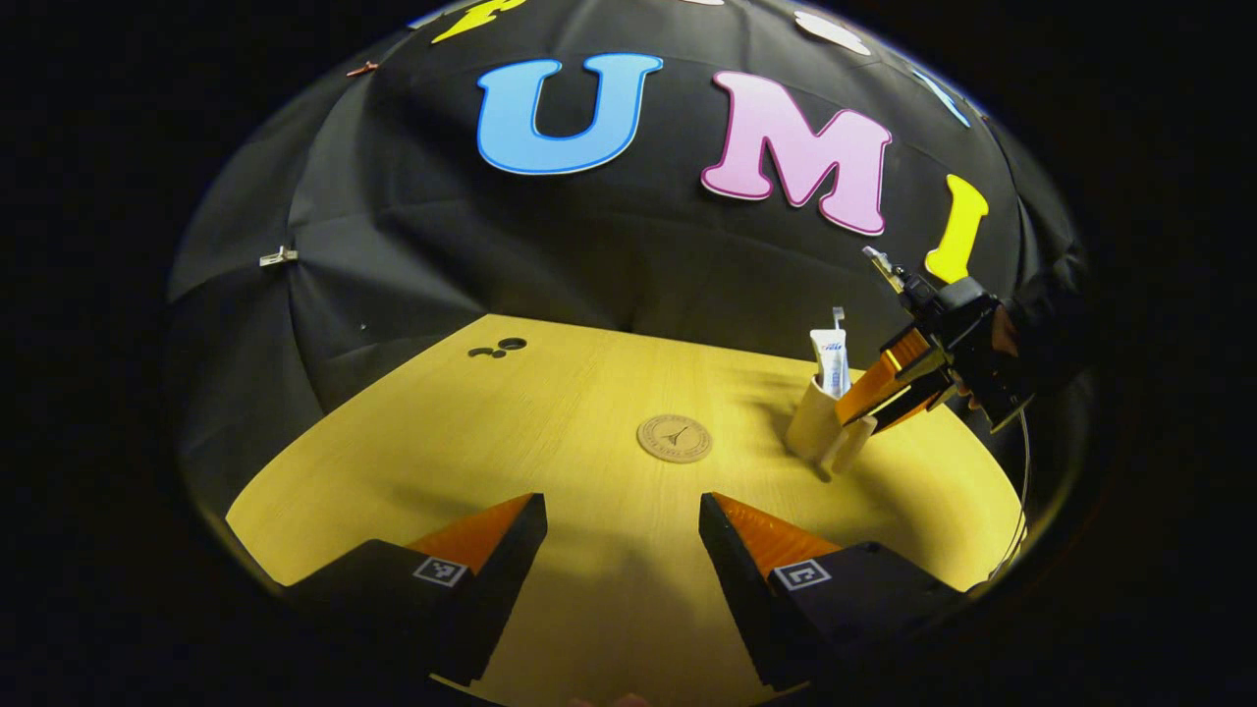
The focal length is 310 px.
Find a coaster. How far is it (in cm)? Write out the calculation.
Pixel: (674, 437)
Endpoints: (636, 433), (712, 444)
Apparent size = sqrt((712 - 636)^2 + (444 - 433)^2) = 77 px
True size ≈ 8.8 cm
Depth = focal length * true size / apparent size = 310 * 8.8 / 77 = 35.4 cm
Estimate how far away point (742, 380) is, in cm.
48.5
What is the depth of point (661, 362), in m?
0.52
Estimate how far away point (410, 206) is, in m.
0.44
